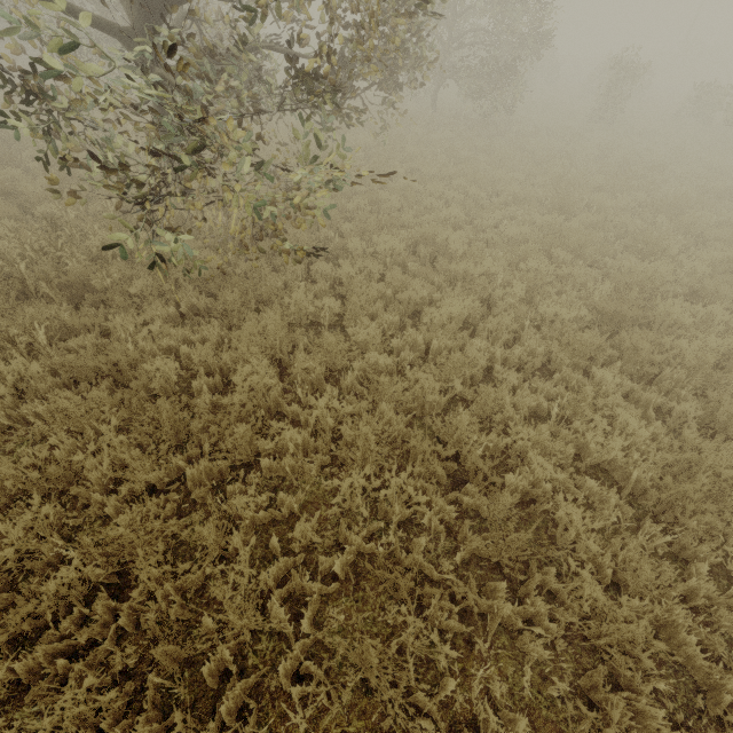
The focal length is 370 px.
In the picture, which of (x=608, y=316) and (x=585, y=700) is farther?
(x=608, y=316)

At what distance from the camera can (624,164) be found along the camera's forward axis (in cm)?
1344

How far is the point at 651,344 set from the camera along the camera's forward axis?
5.65m

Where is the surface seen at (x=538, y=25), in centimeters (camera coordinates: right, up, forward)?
(692, 1367, 1470)

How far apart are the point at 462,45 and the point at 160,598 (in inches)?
823

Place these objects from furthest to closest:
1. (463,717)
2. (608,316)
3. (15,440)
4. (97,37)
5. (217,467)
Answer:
(97,37)
(608,316)
(15,440)
(217,467)
(463,717)

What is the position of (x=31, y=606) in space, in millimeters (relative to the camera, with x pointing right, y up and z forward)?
(-2587, -1853, 2830)

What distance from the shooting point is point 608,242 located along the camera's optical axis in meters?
9.06

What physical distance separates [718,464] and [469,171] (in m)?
10.4

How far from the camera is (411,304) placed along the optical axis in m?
6.39

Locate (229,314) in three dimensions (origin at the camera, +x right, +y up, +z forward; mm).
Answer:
(-2185, 832, 5852)

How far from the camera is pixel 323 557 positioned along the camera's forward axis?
3.43m

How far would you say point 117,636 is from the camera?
3.06 meters

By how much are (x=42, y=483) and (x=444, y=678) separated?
444cm

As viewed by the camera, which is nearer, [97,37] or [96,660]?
[96,660]

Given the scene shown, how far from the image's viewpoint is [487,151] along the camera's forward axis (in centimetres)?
1384

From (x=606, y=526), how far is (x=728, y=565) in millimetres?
1121

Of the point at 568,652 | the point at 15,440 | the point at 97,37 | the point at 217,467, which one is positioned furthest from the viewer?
the point at 97,37

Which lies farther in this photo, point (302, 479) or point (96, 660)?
point (302, 479)

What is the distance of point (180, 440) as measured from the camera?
173 inches

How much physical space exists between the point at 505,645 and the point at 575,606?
2.29 ft

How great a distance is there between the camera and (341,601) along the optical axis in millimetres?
3314

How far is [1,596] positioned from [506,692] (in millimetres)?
4228
